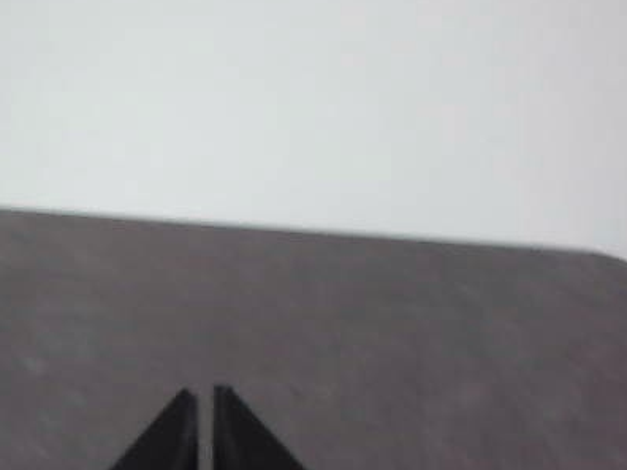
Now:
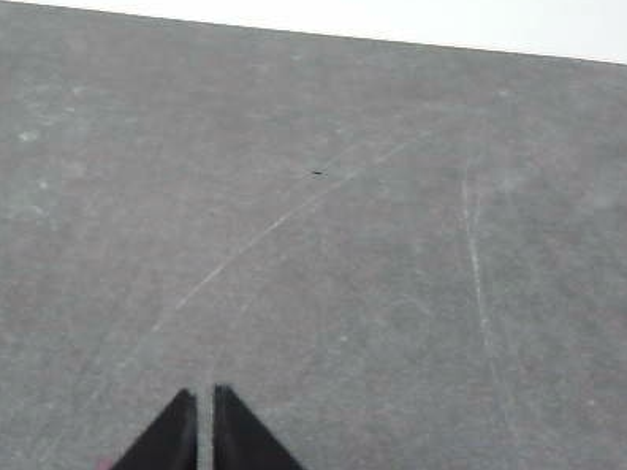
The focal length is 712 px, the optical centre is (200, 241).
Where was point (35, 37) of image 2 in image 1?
[43, 249]
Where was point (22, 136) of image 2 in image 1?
[31, 367]
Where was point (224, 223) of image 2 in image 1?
hidden
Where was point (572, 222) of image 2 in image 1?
[526, 439]
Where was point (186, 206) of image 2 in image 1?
hidden
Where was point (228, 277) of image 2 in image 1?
out of view
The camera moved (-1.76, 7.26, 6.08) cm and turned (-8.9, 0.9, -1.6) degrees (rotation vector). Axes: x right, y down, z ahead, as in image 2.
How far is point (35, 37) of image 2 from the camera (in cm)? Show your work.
Match in image 1: (43, 249)
Lens distortion: small
Corrected for the turn = (43, 249) rotated by (8.9, -0.9, 1.6) degrees = (31, 133)
Parallax in y = 133 - 37 = 96 px
Pixels from centre = 133 - 241 = -108 px
Depth = (focal length * move down - pixels from centre * move ahead) / parallax = (712 * 7.26 - (-108) * 6.08) / 96 = (5169.12 - (-656.64)) / 96 = 5825.76 / 96 = 60.7 cm
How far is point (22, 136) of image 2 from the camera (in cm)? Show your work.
Match in image 1: (31, 367)
Lens distortion: small
Corrected for the turn = (31, 367) rotated by (8.9, -0.9, 1.6) degrees = (20, 251)
Parallax in y = 251 - 136 = 115 px
Pixels from centre = 251 - 241 = 10 px
Depth = (focal length * move down - pixels from centre * move ahead) / parallax = (712 * 7.26 - 10 * 6.08) / 115 = (5169.12 - 60.8) / 115 = 5108.32 / 115 = 44.4 cm
